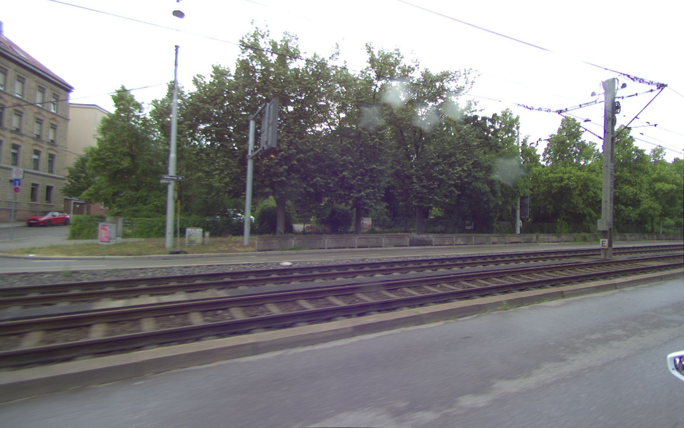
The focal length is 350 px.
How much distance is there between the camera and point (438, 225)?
37258 mm

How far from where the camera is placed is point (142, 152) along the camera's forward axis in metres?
24.9

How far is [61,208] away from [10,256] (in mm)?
33349

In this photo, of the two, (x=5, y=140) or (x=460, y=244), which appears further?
(x=5, y=140)

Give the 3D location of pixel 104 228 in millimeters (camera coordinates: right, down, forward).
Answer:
(-12766, 630, 18637)

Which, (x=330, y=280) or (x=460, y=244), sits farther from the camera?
(x=460, y=244)

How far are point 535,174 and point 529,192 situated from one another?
2156 mm

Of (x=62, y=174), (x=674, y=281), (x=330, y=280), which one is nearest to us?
(x=330, y=280)

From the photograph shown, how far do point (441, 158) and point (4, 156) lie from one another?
40.9 metres

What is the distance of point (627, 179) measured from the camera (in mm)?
40385

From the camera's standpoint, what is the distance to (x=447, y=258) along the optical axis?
14.3 m

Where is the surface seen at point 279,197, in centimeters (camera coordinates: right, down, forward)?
(-429, -119, 2300)

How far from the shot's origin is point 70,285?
7.87 metres

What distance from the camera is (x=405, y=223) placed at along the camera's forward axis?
36.8 m

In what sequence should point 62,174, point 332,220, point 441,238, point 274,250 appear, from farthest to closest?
point 62,174, point 332,220, point 441,238, point 274,250

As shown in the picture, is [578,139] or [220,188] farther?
[578,139]

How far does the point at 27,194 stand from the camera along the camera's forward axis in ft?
120

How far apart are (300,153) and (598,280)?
649 inches

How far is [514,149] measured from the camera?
1160 inches

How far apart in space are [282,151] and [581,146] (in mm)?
33476

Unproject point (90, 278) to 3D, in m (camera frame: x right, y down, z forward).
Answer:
(-6.53, 1.53, 9.00)

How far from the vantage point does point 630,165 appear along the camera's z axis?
40.8 meters

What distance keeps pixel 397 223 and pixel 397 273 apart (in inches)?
1032
